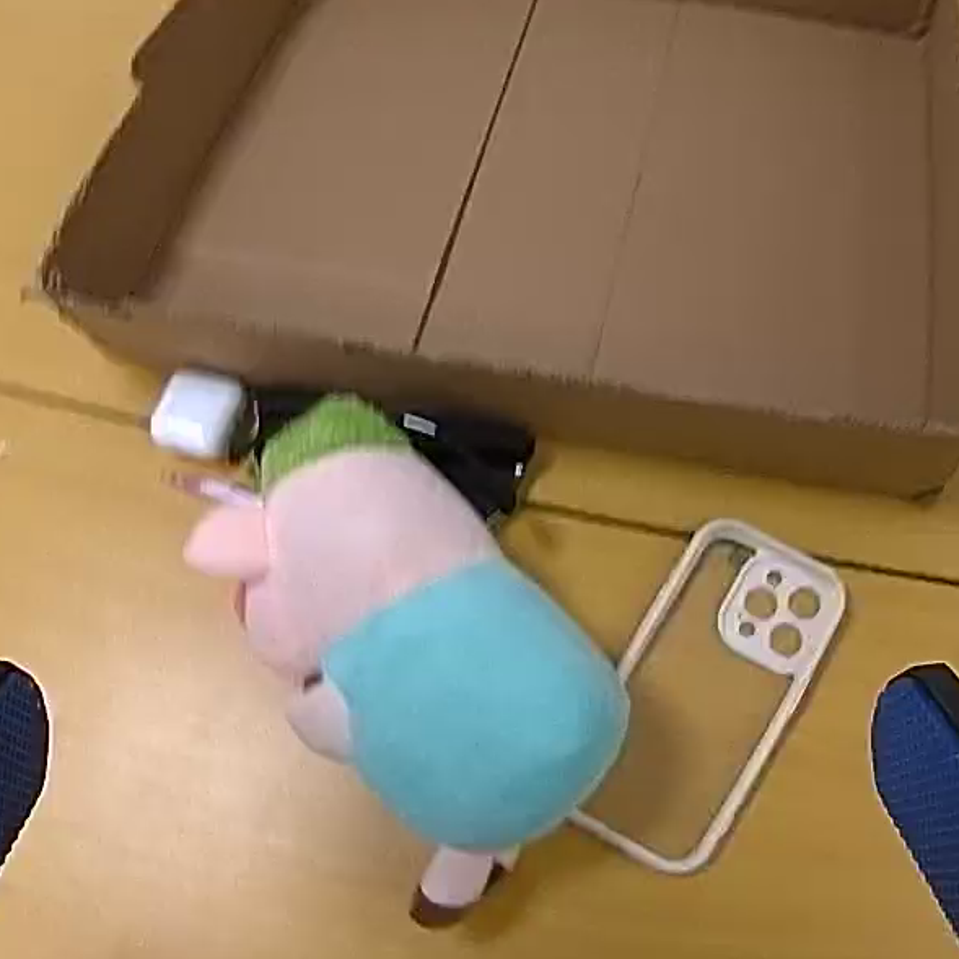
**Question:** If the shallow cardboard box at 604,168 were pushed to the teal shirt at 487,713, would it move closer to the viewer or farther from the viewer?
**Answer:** closer

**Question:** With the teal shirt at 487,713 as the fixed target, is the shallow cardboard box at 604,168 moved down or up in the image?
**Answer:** down

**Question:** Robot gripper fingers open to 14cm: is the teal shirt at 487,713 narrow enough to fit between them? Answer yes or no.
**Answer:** yes

